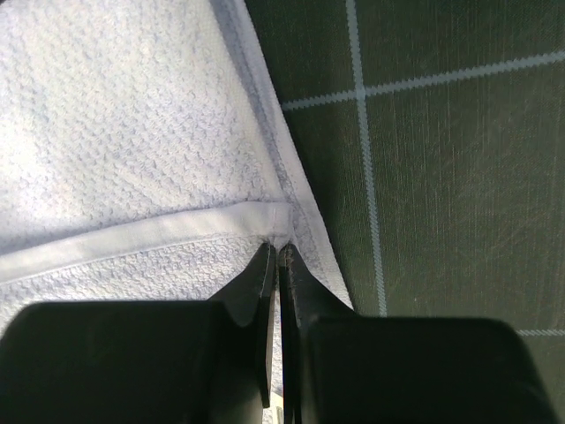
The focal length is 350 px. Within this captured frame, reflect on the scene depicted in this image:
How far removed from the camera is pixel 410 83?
12.0 cm

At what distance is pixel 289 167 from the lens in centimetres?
14.0

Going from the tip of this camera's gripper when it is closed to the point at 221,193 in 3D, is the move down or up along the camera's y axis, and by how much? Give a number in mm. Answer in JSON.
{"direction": "up", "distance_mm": 26}

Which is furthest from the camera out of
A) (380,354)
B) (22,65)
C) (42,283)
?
(42,283)

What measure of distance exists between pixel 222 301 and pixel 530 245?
0.12 metres

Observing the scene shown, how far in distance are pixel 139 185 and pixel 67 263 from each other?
5.8 centimetres

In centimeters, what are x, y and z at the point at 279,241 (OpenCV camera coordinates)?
(-0.2, 1.3, 15.0)

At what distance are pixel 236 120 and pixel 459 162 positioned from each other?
0.282 ft

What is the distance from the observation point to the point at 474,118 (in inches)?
4.73

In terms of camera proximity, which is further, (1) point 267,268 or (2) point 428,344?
(1) point 267,268

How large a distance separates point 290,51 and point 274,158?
4.0cm

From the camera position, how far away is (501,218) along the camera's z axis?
0.428 ft

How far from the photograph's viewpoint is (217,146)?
0.14m

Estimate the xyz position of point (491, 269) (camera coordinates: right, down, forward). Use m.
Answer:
(0.084, 0.023, 0.138)

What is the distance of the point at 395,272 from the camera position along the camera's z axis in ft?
0.48

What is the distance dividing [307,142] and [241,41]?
4.4 centimetres

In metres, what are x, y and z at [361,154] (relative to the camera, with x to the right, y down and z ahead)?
(0.030, -0.022, 0.132)

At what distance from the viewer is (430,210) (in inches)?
5.31

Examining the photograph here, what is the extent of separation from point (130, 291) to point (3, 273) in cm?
6.3

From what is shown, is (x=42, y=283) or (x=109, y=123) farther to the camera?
(x=42, y=283)

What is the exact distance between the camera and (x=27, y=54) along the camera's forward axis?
0.14 metres

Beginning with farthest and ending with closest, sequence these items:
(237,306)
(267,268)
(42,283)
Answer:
(42,283) → (267,268) → (237,306)

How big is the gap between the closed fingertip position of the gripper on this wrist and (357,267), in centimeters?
3.5

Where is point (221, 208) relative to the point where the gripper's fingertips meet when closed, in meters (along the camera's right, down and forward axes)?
(-0.024, -0.020, 0.001)

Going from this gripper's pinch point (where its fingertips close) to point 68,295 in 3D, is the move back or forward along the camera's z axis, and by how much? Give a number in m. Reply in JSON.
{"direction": "forward", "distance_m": 0.022}

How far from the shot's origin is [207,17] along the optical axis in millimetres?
124

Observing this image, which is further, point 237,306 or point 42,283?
point 42,283
